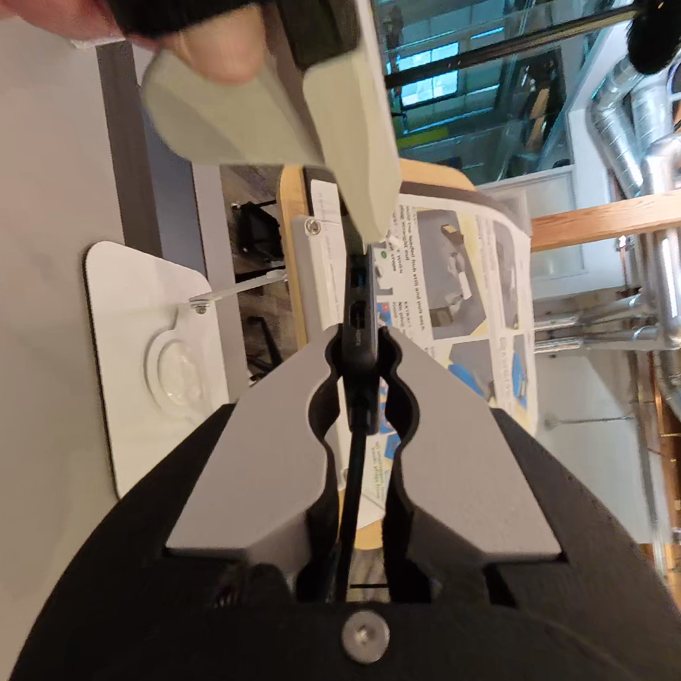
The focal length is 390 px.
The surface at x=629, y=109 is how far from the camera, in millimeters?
From where the picture was taken, the surface at x=629, y=109 is about 3095 mm away.
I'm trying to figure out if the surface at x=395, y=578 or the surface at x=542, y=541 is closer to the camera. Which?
Between the surface at x=395, y=578 and the surface at x=542, y=541, the lens is nearest to the surface at x=542, y=541.
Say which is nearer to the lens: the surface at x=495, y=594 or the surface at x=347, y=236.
Between the surface at x=495, y=594 and the surface at x=347, y=236, the one closer to the camera is the surface at x=495, y=594.
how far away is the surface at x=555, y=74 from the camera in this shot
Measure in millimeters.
The estimated depth of the surface at x=555, y=74 from the camera is 4020 mm.
